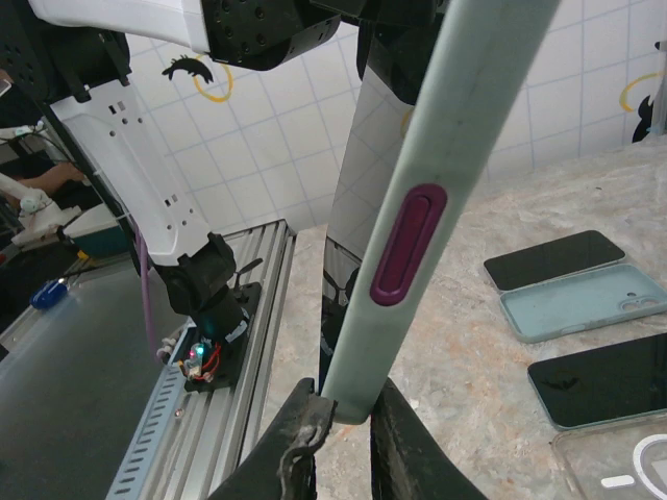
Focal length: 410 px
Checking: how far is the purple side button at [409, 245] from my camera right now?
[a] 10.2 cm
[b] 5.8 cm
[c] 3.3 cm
b
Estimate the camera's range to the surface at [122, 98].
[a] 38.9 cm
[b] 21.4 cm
a
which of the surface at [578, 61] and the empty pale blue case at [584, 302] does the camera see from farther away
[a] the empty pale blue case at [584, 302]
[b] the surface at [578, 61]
b
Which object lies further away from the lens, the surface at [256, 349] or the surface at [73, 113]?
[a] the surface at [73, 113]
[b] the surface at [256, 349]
b
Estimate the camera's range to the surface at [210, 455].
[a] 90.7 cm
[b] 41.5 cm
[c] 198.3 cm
b
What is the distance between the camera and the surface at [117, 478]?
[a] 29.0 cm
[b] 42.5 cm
b
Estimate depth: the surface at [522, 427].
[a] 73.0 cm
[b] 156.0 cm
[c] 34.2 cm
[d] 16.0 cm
c
